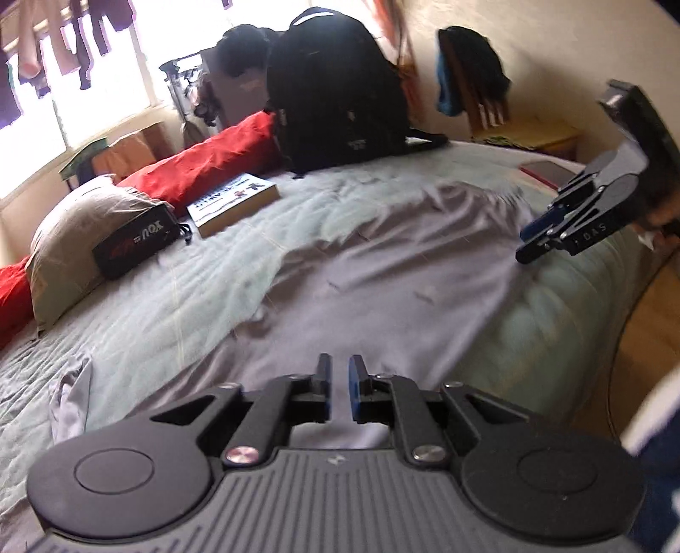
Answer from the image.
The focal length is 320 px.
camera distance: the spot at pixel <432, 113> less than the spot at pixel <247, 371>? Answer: nope
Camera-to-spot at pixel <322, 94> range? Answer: 671 mm
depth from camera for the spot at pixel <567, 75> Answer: 920 mm
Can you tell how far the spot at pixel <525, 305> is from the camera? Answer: 243 mm
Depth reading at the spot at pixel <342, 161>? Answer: 736 mm
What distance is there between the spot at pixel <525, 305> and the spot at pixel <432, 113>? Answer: 1931 mm
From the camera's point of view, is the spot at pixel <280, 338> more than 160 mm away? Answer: yep
